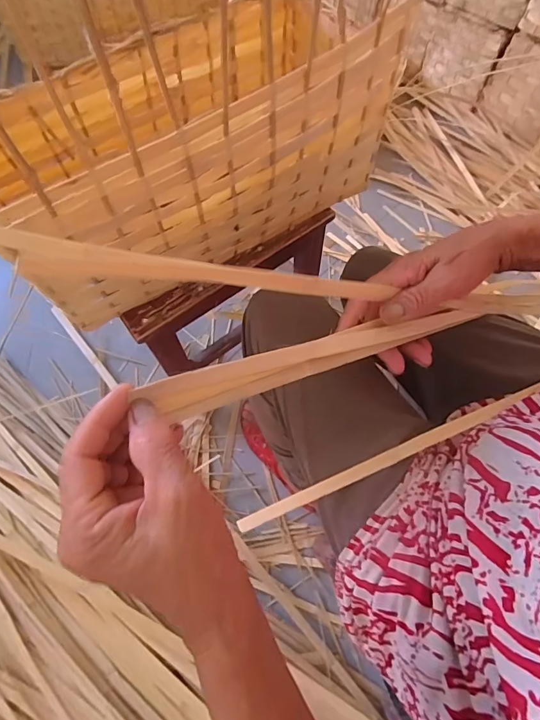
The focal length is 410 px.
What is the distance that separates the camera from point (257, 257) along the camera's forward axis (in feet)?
1.782

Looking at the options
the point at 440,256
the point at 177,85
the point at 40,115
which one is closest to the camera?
the point at 440,256

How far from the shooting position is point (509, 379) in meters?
0.430

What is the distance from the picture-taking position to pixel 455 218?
3.222 ft

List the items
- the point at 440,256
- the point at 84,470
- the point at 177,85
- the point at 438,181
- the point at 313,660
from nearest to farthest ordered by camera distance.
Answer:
the point at 84,470
the point at 440,256
the point at 177,85
the point at 313,660
the point at 438,181

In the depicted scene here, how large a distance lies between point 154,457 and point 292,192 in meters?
0.350

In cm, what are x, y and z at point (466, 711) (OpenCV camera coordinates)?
(13.1, 23.5, 31.0)

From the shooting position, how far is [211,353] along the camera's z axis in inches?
28.00

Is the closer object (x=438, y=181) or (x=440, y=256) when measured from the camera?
(x=440, y=256)

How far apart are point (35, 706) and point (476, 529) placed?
74.4 centimetres

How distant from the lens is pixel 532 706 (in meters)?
0.245

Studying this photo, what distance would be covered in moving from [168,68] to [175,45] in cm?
3.0

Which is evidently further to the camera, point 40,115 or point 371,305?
point 40,115

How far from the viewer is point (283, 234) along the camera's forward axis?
550 millimetres

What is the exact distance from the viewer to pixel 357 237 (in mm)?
987

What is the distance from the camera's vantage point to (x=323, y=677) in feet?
2.257

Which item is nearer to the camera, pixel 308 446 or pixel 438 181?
pixel 308 446

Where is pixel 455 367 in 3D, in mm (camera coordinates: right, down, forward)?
(193, 5, 444)

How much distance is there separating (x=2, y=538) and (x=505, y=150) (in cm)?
140.2

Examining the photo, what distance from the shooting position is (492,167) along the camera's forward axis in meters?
1.017

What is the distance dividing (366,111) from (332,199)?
0.449 ft

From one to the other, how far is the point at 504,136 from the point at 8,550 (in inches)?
57.73

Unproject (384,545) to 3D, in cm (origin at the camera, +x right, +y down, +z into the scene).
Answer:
(9.2, 14.9, 35.8)
